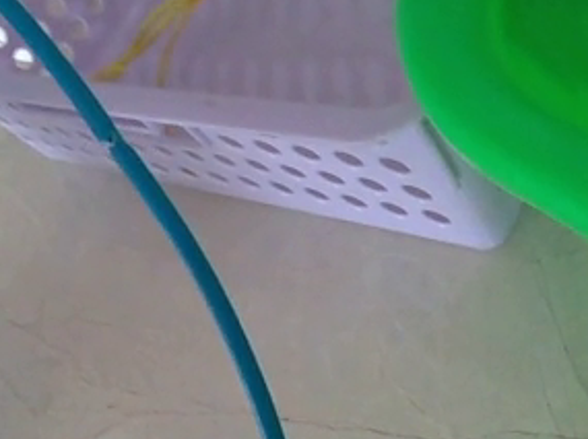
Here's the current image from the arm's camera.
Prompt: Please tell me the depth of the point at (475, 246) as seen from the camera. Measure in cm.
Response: 24.8 centimeters from the camera.

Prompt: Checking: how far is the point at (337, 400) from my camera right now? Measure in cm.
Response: Looks like 24.9 centimeters.

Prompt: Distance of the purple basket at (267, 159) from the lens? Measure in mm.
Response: Close to 250 millimeters.

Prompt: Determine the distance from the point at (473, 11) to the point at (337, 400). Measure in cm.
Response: It's about 12.7 centimeters.

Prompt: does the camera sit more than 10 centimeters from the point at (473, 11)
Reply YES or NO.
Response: YES

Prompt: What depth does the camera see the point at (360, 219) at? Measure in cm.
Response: 27.2 centimeters or so.

